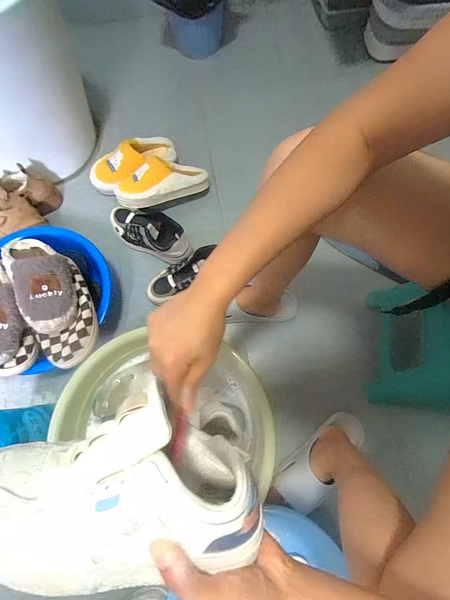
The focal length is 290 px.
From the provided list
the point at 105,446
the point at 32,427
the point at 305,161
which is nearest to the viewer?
the point at 105,446

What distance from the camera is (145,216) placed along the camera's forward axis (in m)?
0.74

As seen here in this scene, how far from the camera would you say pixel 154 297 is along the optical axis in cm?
71.4

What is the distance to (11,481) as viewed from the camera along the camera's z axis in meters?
0.23

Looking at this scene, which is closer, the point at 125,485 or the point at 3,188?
the point at 125,485

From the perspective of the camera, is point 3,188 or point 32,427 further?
point 3,188

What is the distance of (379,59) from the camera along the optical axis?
2.924 ft

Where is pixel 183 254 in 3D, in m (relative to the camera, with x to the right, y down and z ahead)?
(-0.105, -0.116, 0.735)

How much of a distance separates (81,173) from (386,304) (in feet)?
2.97

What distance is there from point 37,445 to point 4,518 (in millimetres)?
60

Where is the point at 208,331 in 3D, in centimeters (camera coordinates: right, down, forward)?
(-1.7, 3.3, 30.0)

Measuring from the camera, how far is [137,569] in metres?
0.21

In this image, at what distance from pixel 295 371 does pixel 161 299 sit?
1.224 feet

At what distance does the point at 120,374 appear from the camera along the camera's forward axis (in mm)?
621

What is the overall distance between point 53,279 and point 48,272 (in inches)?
0.69

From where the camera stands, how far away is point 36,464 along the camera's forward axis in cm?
24.1

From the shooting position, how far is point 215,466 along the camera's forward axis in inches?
11.20

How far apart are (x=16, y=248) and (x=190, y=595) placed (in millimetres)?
713

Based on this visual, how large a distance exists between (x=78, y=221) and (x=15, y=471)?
757mm

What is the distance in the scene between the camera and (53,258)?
1.985 ft

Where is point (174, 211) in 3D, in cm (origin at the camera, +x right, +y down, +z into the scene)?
(-14.0, -24.4, 80.2)

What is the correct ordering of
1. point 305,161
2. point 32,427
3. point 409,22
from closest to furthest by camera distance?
point 305,161 → point 32,427 → point 409,22

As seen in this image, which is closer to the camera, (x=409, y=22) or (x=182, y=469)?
(x=182, y=469)
